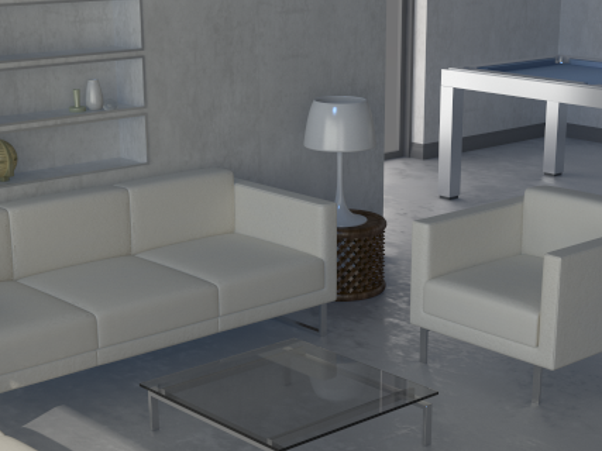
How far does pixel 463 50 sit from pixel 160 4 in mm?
4221

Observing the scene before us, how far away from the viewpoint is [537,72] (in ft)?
26.1

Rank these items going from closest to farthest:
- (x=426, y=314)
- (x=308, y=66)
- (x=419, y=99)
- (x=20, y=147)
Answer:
(x=426, y=314) < (x=20, y=147) < (x=308, y=66) < (x=419, y=99)

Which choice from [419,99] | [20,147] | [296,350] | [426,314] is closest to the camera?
[296,350]

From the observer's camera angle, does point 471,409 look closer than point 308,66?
Yes

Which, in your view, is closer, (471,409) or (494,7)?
(471,409)

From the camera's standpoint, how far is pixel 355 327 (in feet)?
18.3

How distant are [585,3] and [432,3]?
1.51 m

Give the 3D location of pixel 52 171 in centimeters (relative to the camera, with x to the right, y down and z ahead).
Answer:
(-108, -23, 555)

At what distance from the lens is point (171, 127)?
5746 mm

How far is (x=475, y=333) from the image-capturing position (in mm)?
4868

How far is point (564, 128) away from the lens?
8677 mm

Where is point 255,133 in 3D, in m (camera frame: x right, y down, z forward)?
(-0.22, -0.44, 6.08)

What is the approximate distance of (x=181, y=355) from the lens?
5.25m

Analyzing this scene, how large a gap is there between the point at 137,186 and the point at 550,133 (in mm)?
4090

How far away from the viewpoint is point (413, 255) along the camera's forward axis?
506 centimetres

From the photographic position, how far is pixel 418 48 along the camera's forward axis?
9.18 m

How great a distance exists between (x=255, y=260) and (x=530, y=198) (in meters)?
1.19

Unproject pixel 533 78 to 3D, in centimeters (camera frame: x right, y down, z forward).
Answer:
(137, -86, 742)

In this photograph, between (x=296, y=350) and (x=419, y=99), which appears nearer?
(x=296, y=350)

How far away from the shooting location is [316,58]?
20.5ft

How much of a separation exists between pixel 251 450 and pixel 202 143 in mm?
1971

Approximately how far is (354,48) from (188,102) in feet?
3.46
